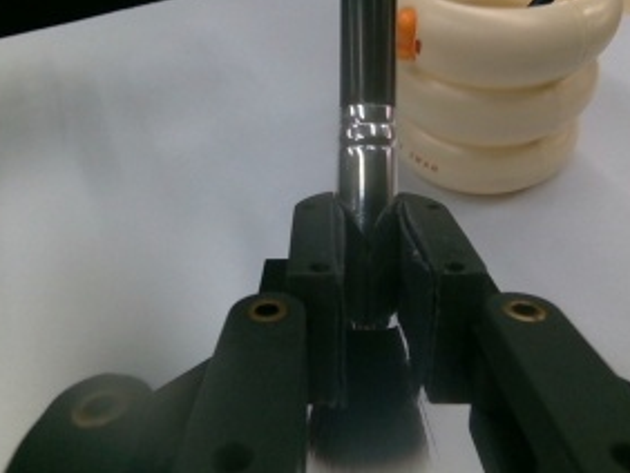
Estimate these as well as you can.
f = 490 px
how long is the silver ferrule
Tell me briefly. Answer: About 23 mm, I think.
Distance between the silver ferrule @ (367, 130) and the cup @ (497, 54) please
Tell me briefly. Answer: Somewhere around 133 mm.
Out of the cup and the silver ferrule, which is closer in? Tell me briefly. Answer: The silver ferrule, by the look of it.
